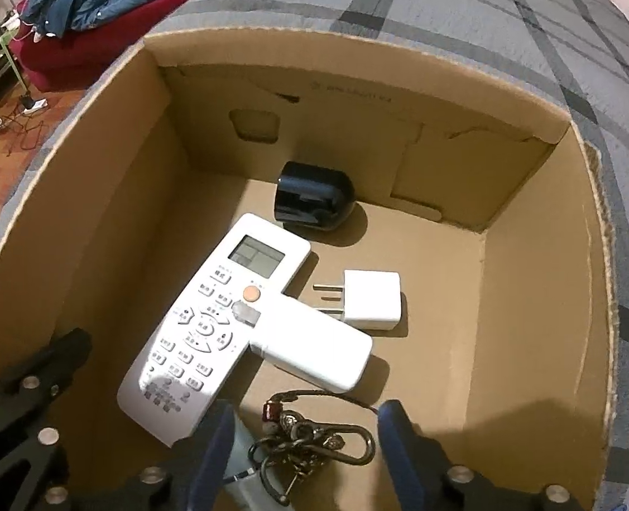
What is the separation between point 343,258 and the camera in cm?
20.8

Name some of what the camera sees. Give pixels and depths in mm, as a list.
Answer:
- white oblong block (315,348): 141 mm
- carabiner (315,443): 151 mm
- white remote (214,323): 168 mm
- black cylinder (315,203): 188 mm
- white plug adapter (373,301): 169 mm
- open cardboard box (538,268): 139 mm

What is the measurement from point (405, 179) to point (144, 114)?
0.151 meters

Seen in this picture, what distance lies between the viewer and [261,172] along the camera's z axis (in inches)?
8.86

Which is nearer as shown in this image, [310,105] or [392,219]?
[310,105]

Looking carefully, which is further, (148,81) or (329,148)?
(329,148)

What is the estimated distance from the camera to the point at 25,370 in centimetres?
8.8

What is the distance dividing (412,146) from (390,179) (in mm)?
31

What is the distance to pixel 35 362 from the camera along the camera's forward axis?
9.4 centimetres

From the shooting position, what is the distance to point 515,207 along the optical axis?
17.5cm

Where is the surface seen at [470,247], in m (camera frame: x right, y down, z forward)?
(0.104, -0.008, 0.215)

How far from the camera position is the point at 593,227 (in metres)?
0.101

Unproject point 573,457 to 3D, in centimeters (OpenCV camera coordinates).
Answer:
(8.7, 6.1, 7.4)

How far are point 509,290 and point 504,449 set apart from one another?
0.274 ft

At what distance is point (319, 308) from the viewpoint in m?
0.187

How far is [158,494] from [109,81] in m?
0.164

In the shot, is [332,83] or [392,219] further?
[392,219]

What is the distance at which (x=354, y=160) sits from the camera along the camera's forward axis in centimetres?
19.8
